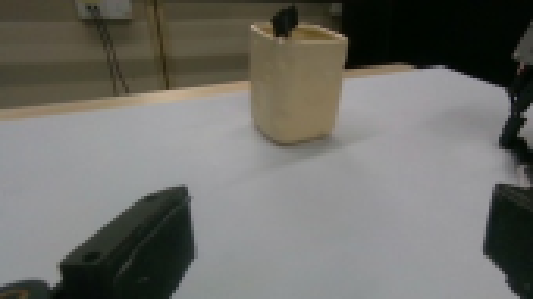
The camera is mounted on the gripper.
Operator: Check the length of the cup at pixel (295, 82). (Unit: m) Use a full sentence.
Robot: A ruler laid along the cup at pixel (295, 82) would read about 0.134m.
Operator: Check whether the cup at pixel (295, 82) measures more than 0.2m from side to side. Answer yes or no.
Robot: No.
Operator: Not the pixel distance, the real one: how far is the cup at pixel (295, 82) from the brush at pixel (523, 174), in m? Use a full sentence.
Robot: The real-world distance between the cup at pixel (295, 82) and the brush at pixel (523, 174) is approximately 0.250m.
